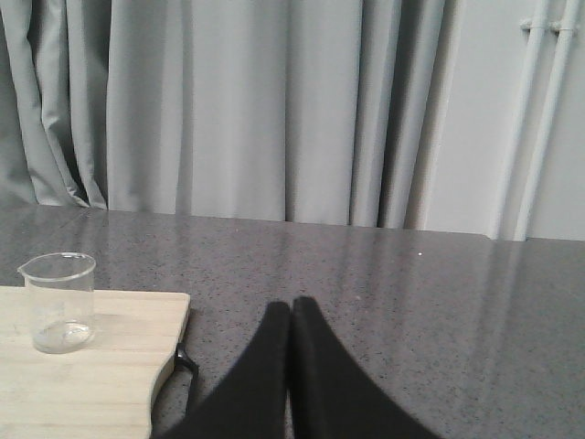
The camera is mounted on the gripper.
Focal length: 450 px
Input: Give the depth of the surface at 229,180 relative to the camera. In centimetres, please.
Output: 75.5 centimetres
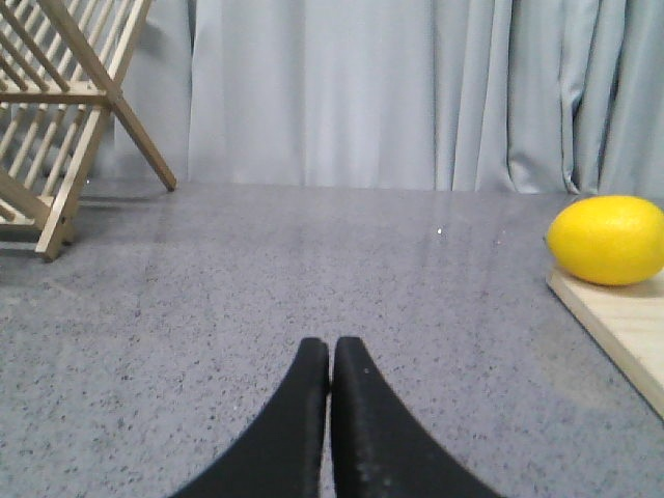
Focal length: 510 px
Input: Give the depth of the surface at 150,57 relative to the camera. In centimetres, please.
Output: 73.9 centimetres
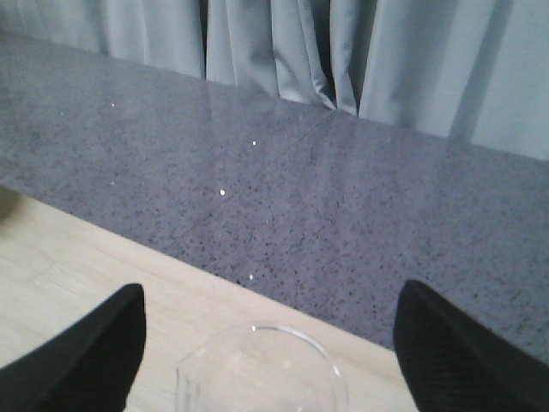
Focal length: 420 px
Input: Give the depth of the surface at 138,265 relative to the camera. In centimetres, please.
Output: 24.7 centimetres
